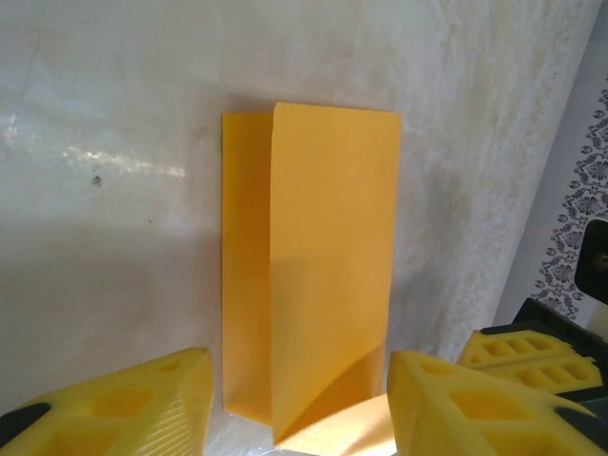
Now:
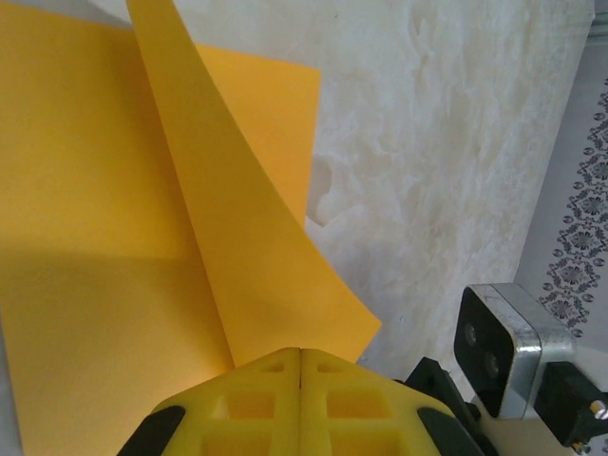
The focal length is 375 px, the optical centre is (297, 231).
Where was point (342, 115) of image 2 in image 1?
[375, 94]
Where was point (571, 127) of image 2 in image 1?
[582, 89]
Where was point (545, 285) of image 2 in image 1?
[549, 250]
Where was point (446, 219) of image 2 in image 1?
[462, 192]
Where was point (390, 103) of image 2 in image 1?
[419, 78]
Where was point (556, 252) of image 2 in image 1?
[560, 217]
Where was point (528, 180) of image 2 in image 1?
[538, 145]
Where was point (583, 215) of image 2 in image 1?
[590, 179]
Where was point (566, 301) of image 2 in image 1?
[569, 265]
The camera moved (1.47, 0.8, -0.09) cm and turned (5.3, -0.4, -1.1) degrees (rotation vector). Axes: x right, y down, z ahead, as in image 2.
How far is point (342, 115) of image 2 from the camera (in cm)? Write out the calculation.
In image 1: (375, 94)
Lens distortion: small
Corrected for the turn = (375, 94) rotated by (-5.3, 0.4, 1.1) degrees = (378, 133)
Parallax in x = 378 − 342 = 36 px
Pixels from centre = 378 − 297 = 81 px
Depth = (focal length × move right − pixels from centre × move ahead) ÷ parallax = (375 × 1.47 − 81 × (-0.09)) ÷ 36 = (551.25 − (-7.29)) ÷ 36 = 558.54 ÷ 36 = 15.5 cm
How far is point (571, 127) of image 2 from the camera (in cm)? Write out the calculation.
In image 1: (582, 89)
Lens distortion: small
Corrected for the turn = (582, 89) rotated by (-5.3, 0.4, 1.1) degrees = (580, 132)
Parallax in x = 580 − 571 = 9 px, too small to triangulate
Estimated depth ≈ 63.4 cm
